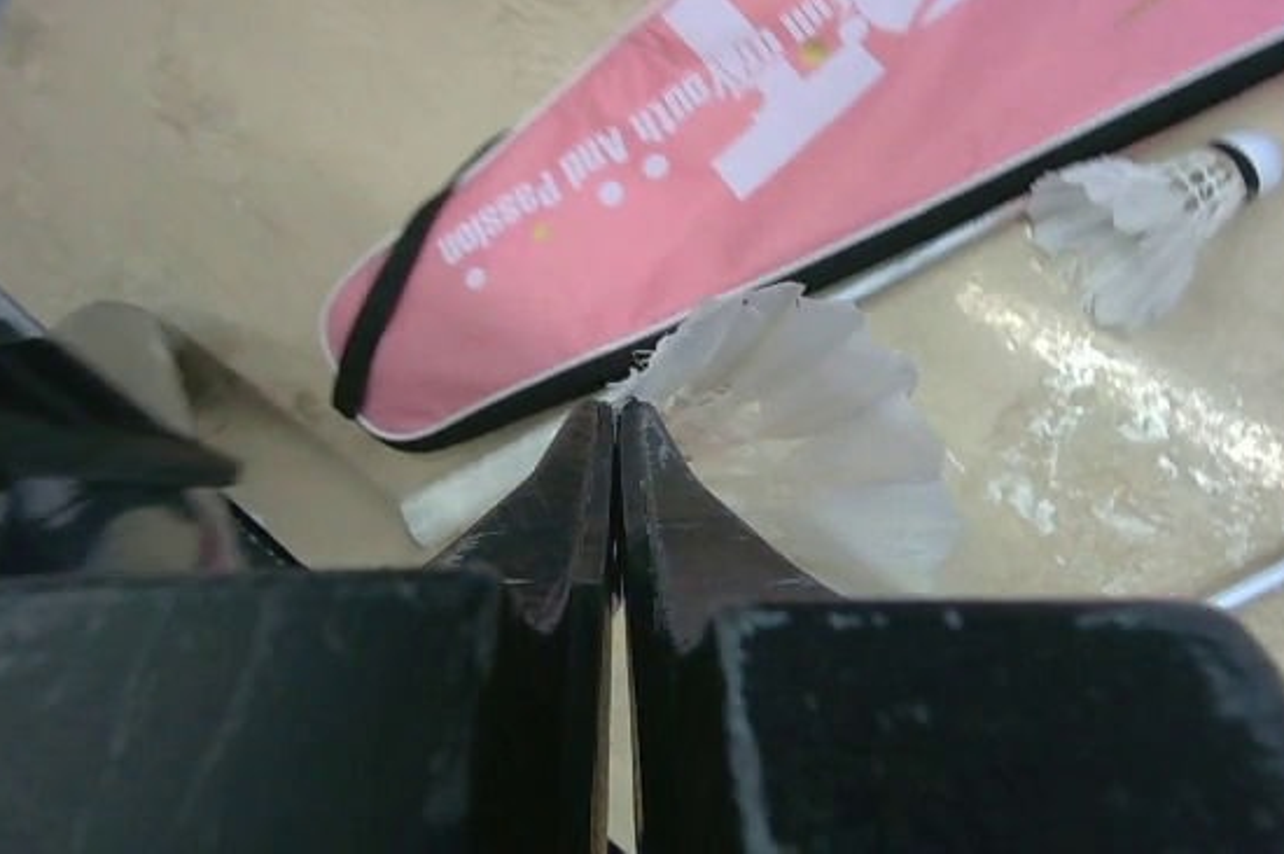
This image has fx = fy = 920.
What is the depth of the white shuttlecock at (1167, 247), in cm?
32.7
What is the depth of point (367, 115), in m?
0.514
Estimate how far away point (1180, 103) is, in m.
0.341
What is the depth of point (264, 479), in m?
0.508
